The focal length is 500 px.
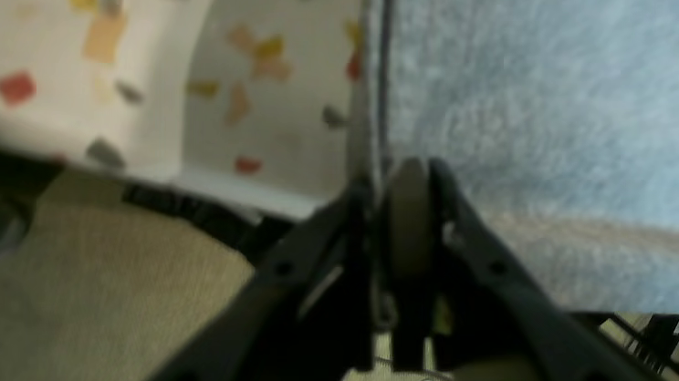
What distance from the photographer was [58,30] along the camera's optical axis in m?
0.153

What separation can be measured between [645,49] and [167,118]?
16.1 centimetres

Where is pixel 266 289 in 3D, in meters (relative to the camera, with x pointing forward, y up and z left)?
(0.083, -0.017, 0.012)

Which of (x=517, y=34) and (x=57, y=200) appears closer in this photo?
(x=517, y=34)

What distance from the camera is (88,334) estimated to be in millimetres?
985

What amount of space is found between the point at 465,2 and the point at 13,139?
5.38 inches

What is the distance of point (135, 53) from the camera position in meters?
0.158

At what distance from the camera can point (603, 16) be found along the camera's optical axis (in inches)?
6.35

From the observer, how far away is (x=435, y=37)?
15.7cm

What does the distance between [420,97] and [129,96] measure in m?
0.088

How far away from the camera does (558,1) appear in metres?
0.158

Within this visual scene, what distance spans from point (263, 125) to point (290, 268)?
88 millimetres

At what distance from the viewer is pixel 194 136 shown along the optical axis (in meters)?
0.161

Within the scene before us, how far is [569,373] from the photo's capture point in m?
0.060

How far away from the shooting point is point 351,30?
0.549 feet

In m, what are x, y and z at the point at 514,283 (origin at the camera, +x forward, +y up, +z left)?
(0.079, -0.015, -0.029)

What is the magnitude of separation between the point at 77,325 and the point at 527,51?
40.58 inches

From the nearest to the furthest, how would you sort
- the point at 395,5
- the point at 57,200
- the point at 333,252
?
the point at 333,252, the point at 395,5, the point at 57,200

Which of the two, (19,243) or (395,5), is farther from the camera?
(19,243)

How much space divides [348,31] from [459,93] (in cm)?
4.2

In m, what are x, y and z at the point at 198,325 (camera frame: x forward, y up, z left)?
(1.016, -0.273, 0.278)

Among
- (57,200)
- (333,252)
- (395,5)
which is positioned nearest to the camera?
(333,252)
